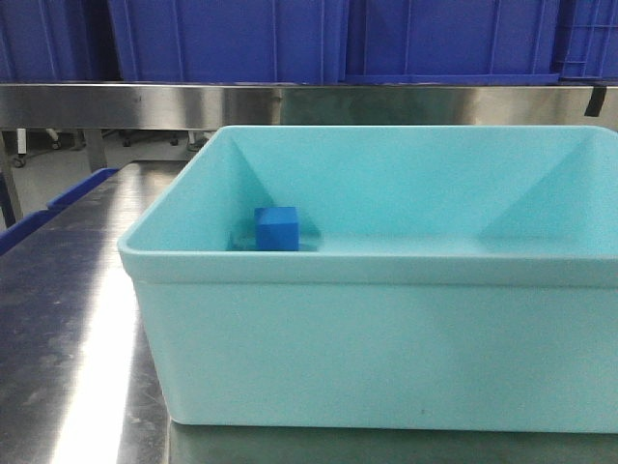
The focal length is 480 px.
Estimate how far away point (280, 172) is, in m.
0.42
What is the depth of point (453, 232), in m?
0.43
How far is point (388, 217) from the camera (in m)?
0.43
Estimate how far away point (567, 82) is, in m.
0.80
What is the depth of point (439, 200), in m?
0.42
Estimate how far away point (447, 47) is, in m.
0.77
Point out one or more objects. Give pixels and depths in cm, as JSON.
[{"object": "stainless steel shelf rack", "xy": [105, 107], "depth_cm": 64.6}, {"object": "blue foam cube", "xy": [277, 228], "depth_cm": 37.8}]
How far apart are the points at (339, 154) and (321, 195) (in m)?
0.04
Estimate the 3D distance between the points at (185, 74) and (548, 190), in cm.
52.0
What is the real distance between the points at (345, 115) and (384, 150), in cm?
23.6
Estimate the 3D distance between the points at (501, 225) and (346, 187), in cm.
14.5
